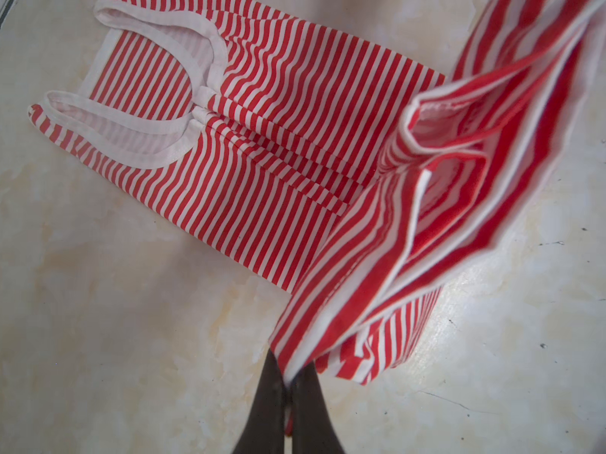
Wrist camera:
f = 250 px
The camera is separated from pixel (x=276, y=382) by 3 in.
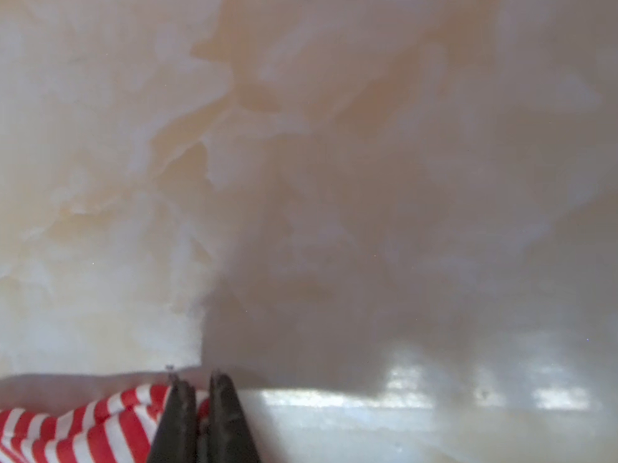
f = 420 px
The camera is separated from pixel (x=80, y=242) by 4 in.
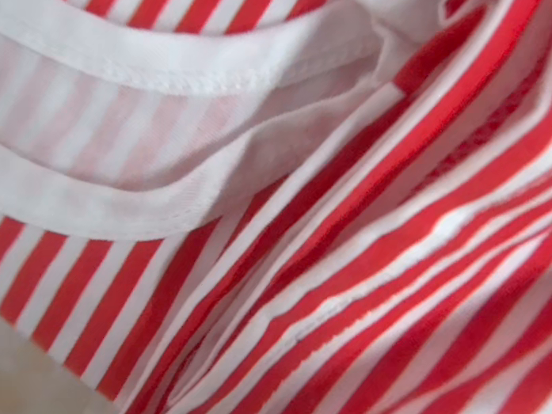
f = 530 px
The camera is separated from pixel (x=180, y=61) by 5 in.
